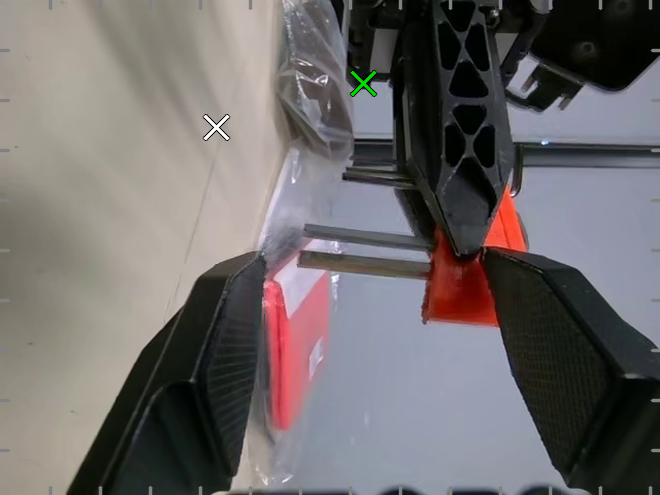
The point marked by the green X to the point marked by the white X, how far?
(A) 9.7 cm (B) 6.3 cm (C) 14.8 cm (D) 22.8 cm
(D) 22.8 cm
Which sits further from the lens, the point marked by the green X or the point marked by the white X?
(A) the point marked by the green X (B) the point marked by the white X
(B) the point marked by the white X
